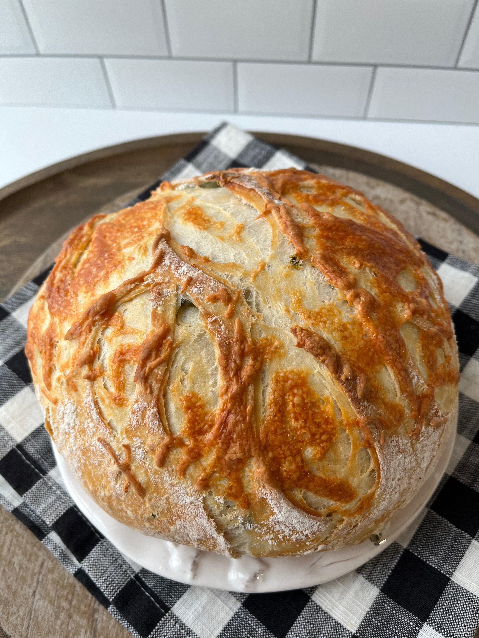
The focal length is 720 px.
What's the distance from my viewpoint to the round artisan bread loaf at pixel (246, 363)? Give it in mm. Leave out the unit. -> 370
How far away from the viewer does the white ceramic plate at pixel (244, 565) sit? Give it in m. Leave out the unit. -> 0.397
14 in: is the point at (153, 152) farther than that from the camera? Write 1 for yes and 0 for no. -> 1
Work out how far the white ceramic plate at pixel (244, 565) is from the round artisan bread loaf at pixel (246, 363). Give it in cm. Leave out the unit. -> 11.7
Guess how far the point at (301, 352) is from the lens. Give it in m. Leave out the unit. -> 0.375
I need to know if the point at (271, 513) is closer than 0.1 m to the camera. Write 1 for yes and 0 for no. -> 0
